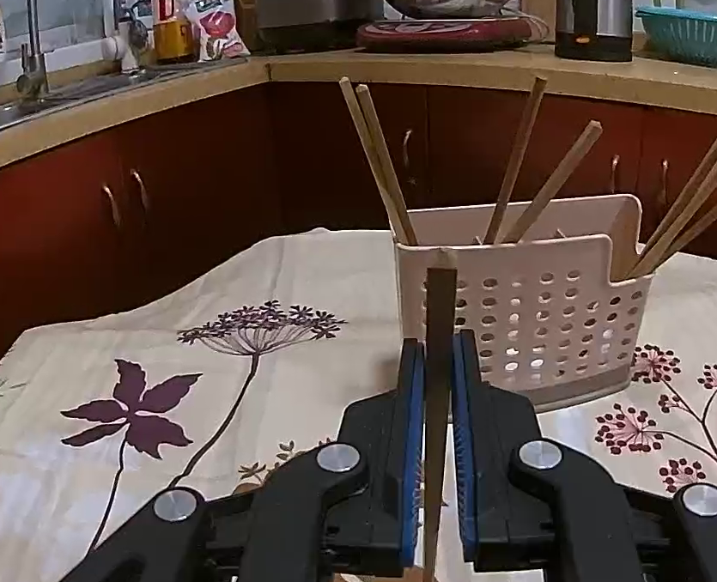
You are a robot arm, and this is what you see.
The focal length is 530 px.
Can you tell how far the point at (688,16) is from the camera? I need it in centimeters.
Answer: About 72.5 centimeters.
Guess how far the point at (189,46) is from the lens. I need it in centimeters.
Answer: About 116.5 centimeters.
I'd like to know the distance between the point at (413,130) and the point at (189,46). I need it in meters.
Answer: About 0.682 meters.
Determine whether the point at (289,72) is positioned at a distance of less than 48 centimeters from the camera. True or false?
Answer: False.
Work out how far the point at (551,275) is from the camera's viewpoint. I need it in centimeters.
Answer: About 31.6 centimeters.
